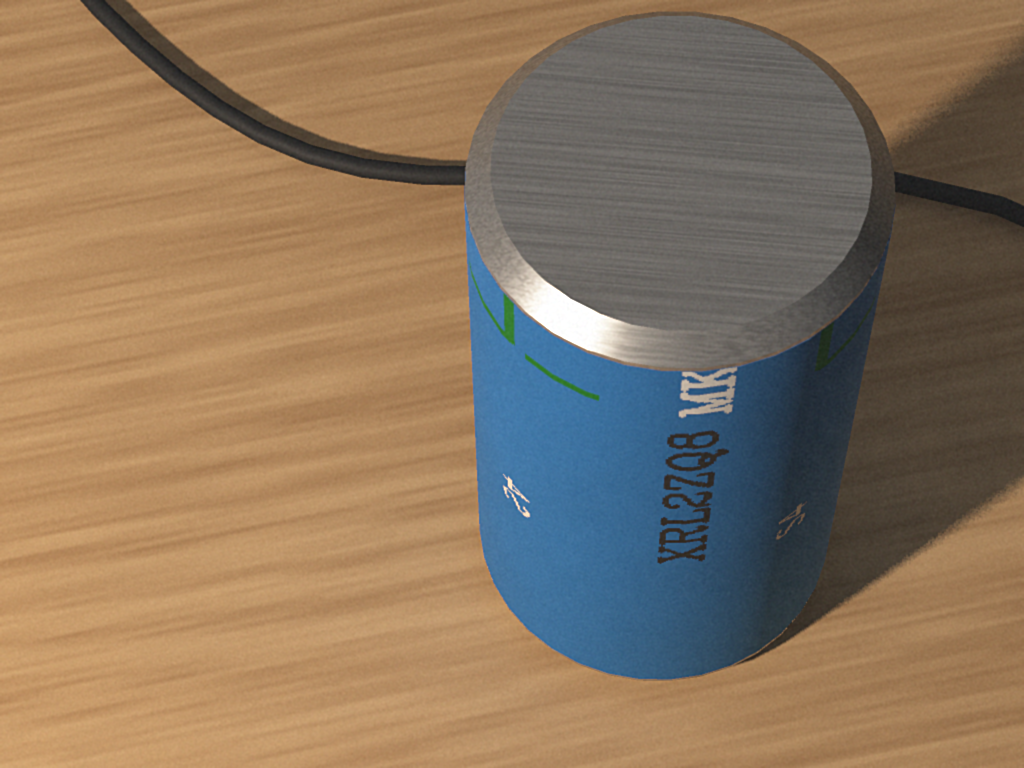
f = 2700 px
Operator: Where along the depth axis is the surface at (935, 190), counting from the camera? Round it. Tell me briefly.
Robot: 22 in or so.
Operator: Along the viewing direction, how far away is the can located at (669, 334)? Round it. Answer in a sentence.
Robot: It's roughly 16 in from the lens.
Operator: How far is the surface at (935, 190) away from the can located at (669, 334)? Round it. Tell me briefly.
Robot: Straight line: 7 in.
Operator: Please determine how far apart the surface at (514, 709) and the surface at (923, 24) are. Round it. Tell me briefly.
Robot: About 7 in.
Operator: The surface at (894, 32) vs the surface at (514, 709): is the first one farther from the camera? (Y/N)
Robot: Y
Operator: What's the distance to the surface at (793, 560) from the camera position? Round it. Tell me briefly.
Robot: Estimated at 19 in.
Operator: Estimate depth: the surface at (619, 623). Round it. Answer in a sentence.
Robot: The surface at (619, 623) sits about 19 in away.
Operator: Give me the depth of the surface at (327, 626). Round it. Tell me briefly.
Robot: 20 in or so.
